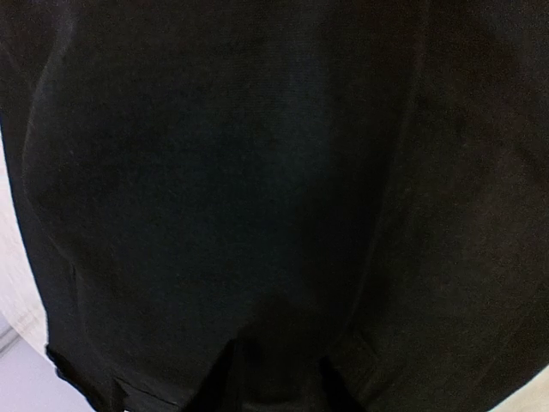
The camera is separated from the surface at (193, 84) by 65 mm.
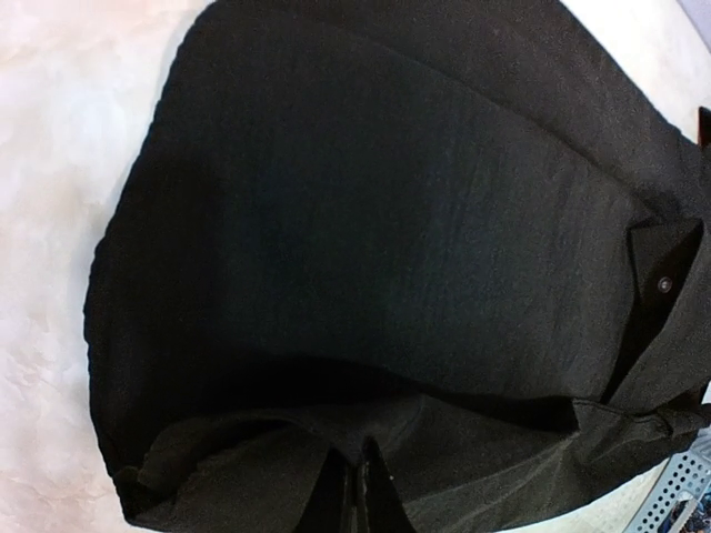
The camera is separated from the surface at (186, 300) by 137 mm.
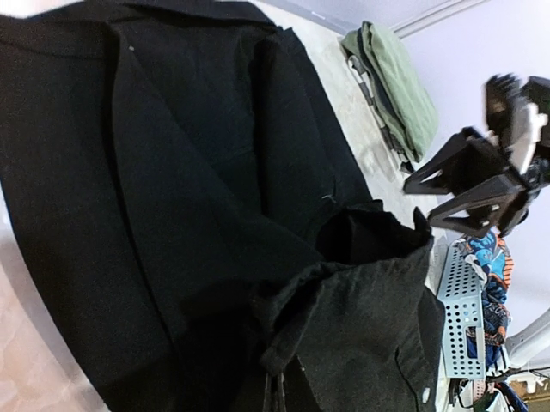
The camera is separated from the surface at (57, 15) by 93 mm.
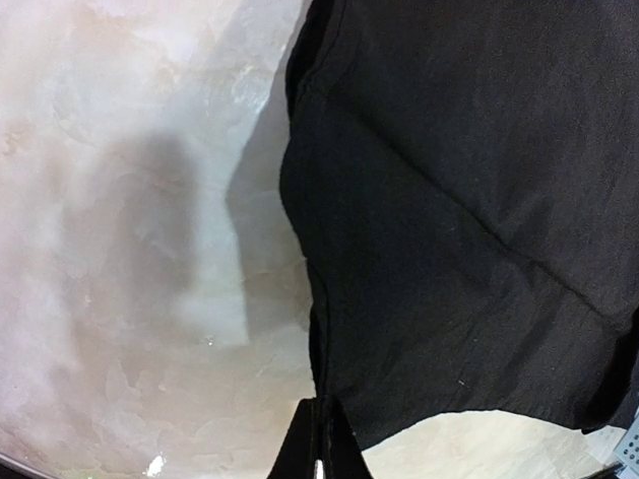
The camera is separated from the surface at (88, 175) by 99 mm.
